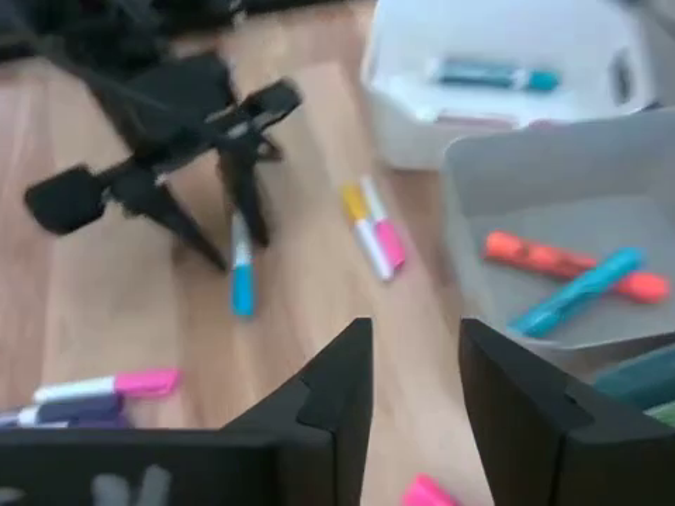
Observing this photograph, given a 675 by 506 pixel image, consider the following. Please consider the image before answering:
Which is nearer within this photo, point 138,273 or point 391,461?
point 391,461

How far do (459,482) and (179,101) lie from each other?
266 millimetres

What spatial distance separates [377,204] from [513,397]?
283 mm

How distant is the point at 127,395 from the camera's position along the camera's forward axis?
28.9cm

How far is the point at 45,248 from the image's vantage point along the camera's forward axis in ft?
1.18

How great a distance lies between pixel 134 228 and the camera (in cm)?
36.2

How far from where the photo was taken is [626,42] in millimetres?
349

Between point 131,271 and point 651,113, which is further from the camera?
point 131,271

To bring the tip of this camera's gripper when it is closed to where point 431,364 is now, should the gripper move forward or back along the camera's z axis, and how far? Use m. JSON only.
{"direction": "forward", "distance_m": 0.176}

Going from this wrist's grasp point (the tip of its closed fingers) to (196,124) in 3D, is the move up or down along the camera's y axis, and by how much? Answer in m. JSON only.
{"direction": "up", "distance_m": 0.095}

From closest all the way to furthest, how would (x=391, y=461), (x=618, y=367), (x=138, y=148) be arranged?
1. (x=618, y=367)
2. (x=391, y=461)
3. (x=138, y=148)

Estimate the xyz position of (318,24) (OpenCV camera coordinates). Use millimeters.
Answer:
(-19, -242, 487)

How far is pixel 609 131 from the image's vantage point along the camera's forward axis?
0.929 ft

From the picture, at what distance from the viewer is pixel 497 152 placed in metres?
0.28

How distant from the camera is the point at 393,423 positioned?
0.27 meters

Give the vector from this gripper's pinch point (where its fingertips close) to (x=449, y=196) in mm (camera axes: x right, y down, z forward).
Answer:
(50, -54, 171)

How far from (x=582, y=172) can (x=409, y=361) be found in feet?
0.60

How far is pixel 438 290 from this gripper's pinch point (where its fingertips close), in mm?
210

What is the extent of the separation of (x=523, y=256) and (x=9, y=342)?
349mm

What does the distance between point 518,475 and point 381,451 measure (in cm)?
20.5

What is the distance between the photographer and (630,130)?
283mm

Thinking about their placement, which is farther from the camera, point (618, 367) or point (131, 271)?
point (131, 271)

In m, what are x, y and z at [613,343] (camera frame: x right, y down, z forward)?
(0.140, 0.046, 0.219)

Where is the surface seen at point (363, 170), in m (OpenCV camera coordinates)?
(0.022, -0.067, 0.374)

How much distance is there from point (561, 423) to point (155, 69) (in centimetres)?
26.7

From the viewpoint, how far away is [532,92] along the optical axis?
1.327 feet

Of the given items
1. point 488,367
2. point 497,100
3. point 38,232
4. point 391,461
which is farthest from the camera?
point 497,100
